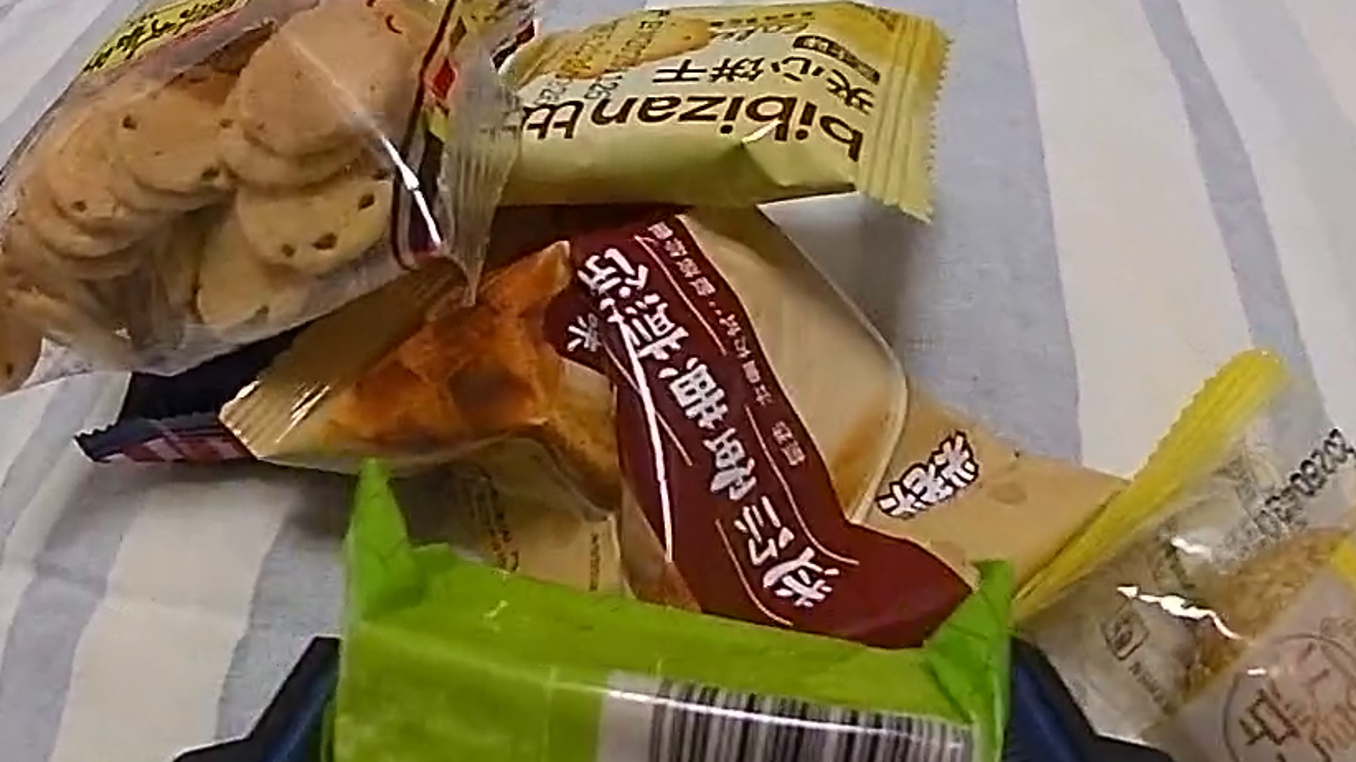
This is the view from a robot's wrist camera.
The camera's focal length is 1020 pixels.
toward the striped white cloth at <1337, 88>, the camera-relative depth direction for the yellow bibizan pack: farther
In the photo, the yellow bibizan pack appears, relative to the striped white cloth at <1337, 88>, more to the left.
